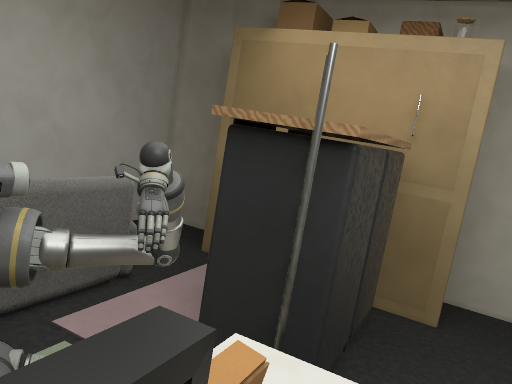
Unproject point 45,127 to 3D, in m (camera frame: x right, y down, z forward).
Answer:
(-2.079, -0.637, 4.202)

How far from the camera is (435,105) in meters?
3.594

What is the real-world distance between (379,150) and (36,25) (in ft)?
10.920

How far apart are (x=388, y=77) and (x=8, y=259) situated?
3486mm

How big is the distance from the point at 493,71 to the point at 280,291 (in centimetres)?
256.3

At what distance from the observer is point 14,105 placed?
3.880m

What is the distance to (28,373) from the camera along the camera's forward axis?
34.1 centimetres

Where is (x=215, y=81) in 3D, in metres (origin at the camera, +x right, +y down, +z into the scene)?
(-0.525, -1.434, 5.519)

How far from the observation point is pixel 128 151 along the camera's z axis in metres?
5.274

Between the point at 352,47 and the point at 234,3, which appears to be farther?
the point at 234,3

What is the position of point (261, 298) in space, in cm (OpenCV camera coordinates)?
(3.0, 58.6, 233.9)

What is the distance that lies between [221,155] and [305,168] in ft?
8.201

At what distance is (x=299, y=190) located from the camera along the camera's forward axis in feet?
7.224

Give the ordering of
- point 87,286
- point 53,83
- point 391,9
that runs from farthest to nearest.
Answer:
point 391,9 → point 53,83 → point 87,286

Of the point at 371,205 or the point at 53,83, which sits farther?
the point at 53,83

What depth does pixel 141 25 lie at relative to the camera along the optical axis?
502.6 centimetres

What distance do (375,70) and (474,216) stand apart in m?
1.790

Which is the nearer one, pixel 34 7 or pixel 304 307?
pixel 304 307

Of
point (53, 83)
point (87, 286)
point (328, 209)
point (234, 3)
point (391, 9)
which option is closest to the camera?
point (328, 209)

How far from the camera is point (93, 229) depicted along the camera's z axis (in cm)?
314.4

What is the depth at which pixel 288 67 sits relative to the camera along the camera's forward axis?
417.4 centimetres

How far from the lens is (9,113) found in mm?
3854

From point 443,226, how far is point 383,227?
2.392ft
